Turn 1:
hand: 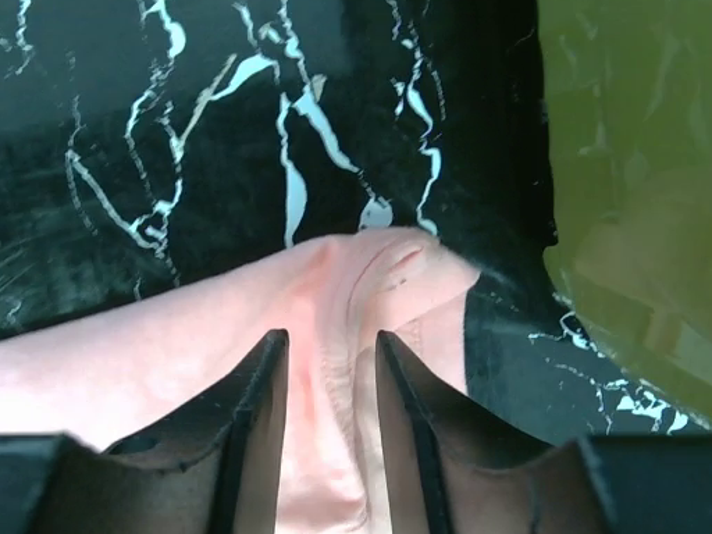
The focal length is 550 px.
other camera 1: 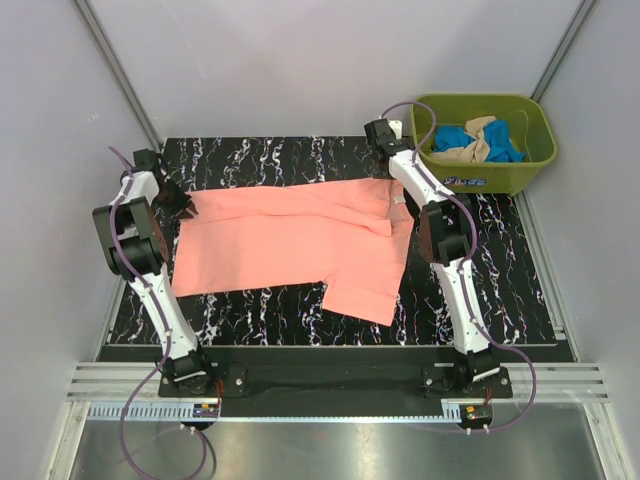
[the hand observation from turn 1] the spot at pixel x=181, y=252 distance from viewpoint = 17.3 cm
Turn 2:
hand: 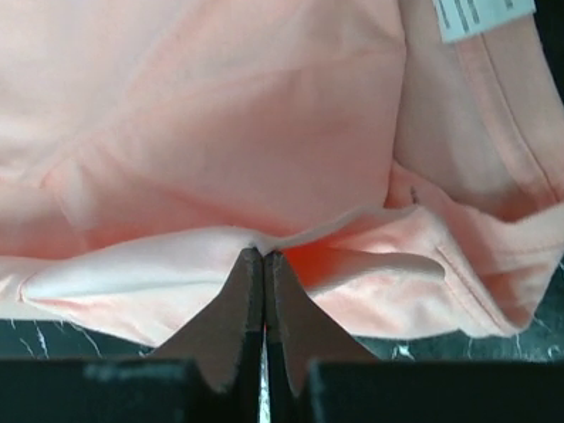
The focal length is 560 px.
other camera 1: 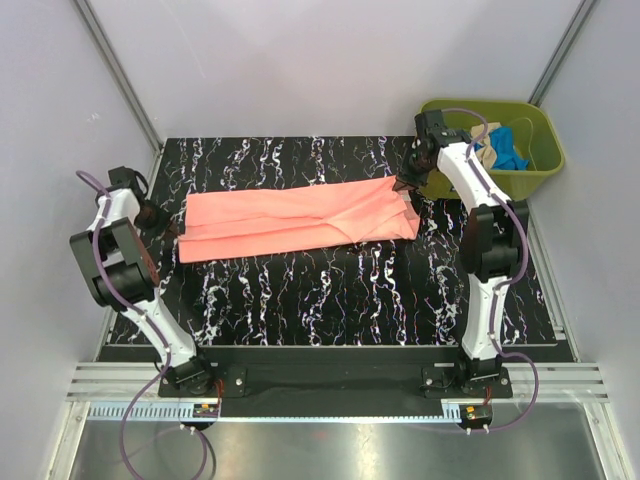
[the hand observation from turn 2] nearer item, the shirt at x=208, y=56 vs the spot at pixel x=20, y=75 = the shirt at x=208, y=56
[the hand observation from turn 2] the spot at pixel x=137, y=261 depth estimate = 24.9 cm
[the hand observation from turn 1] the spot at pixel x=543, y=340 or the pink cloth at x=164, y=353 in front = the pink cloth at x=164, y=353
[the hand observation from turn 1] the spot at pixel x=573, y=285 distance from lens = 16.2 cm
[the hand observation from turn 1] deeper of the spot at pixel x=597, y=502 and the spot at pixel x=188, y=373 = the spot at pixel x=188, y=373
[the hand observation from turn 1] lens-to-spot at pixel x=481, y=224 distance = 18.9 cm
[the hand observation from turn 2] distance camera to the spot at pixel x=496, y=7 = 19.4 cm
